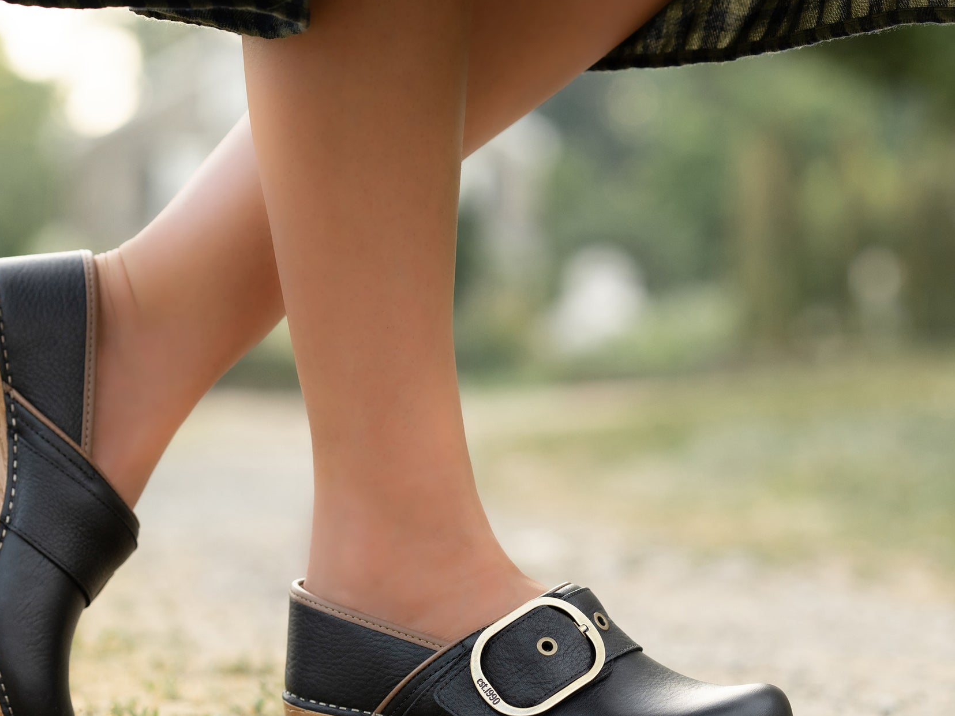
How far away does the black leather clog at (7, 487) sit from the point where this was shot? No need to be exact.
100 centimeters.
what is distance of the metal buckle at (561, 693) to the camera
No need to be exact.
Around 93 centimeters.
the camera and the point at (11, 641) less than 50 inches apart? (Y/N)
Y
